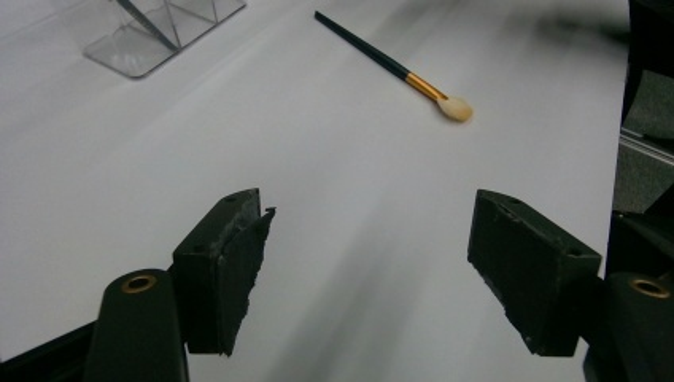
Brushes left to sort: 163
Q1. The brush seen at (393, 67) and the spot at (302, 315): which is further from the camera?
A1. the brush seen at (393, 67)

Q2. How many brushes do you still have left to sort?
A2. I have 163 brushes left to sort.

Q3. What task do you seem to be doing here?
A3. Probably putting a brush away

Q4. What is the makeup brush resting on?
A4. On the white tabletop

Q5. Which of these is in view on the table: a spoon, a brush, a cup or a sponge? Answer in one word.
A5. Brush

